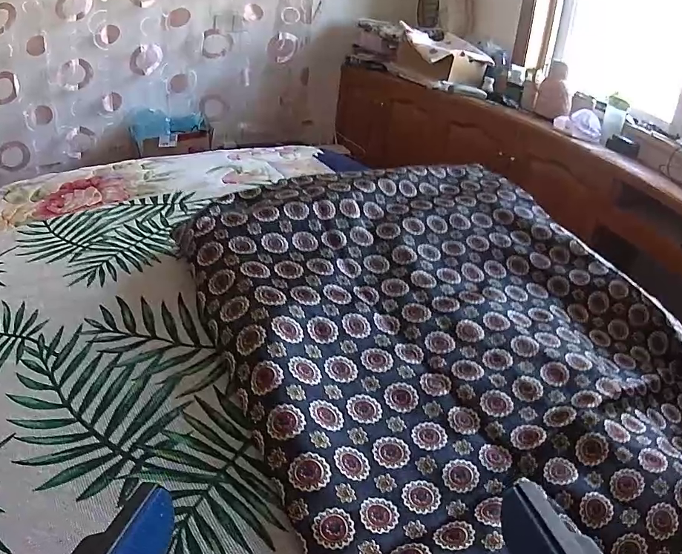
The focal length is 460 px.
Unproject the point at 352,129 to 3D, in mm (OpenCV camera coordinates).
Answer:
(58, -731, 2177)

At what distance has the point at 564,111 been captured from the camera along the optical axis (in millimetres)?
1415

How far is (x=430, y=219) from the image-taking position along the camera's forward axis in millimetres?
325

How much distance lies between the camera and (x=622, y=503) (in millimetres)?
149

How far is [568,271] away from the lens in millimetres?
303

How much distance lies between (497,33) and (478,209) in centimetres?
187.4

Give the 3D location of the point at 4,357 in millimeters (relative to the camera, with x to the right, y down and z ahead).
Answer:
(-180, 34, 195)

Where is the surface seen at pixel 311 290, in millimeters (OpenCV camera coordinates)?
(-16, 7, 242)

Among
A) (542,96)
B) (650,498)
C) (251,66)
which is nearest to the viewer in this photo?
(650,498)

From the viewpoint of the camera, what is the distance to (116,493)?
14.4 cm

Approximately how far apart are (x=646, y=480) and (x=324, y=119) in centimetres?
226.6

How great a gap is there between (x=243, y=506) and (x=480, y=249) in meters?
0.232

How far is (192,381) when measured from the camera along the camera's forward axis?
0.659 feet

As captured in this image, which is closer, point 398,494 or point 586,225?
point 398,494

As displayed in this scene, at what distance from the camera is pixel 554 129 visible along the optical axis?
131.9 cm

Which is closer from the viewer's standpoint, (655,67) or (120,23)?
(655,67)

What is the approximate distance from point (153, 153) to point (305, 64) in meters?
0.831

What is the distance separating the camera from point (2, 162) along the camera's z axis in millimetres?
1505

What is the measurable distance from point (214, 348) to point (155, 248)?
11.6 centimetres

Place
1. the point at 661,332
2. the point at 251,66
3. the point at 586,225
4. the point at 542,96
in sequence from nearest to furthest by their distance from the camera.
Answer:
the point at 661,332
the point at 586,225
the point at 542,96
the point at 251,66

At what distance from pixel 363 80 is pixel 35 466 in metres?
2.151

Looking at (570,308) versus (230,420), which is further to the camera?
(570,308)

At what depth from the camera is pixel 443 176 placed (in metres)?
0.380
